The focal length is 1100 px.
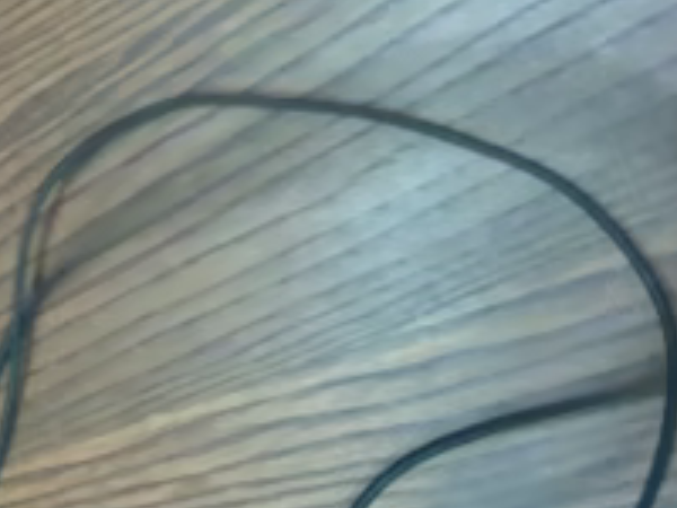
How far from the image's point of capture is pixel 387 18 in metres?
0.342

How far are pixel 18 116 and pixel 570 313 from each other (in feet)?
0.622

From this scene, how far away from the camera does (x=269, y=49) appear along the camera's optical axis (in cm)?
35.1

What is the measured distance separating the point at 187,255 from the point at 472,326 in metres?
0.092

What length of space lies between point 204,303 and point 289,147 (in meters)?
0.059

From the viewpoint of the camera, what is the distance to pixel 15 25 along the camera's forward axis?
0.370 meters

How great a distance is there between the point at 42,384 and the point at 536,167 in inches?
7.17

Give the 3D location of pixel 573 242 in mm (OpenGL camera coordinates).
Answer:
(64, 3, -340)

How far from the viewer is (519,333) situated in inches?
13.65

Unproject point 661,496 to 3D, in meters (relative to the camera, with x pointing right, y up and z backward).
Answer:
(0.088, -0.069, -0.344)

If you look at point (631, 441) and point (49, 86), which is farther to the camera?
point (49, 86)

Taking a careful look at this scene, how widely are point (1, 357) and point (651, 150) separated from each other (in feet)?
0.731

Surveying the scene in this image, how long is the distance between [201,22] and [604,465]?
18.0 cm

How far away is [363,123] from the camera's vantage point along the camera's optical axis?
1.142 feet

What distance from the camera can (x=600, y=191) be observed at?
33.6 cm

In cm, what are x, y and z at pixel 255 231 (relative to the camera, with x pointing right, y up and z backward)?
(-2.8, 0.7, -36.0)

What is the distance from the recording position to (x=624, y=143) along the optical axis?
33.3cm

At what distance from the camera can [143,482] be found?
38.3 centimetres

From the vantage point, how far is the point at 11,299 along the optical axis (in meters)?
0.385
